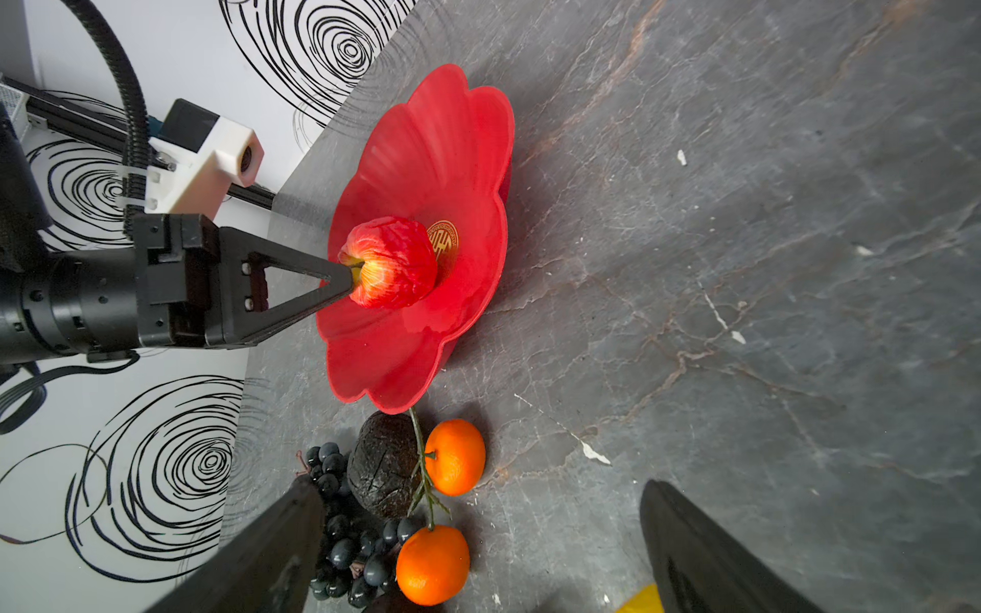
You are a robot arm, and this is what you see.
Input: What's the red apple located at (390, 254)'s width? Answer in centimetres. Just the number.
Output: 6.0
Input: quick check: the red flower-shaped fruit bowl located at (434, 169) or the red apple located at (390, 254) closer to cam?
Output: red apple
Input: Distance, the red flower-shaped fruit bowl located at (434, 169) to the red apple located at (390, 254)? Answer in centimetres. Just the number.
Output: 11.4
